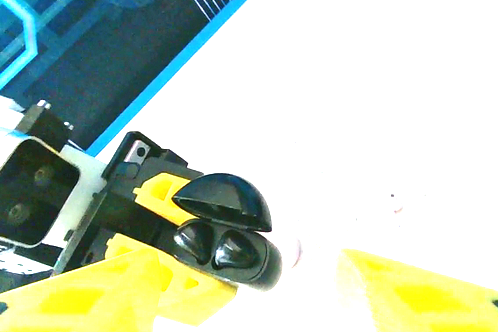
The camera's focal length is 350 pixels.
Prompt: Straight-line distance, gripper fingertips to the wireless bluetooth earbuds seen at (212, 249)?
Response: 5 cm.

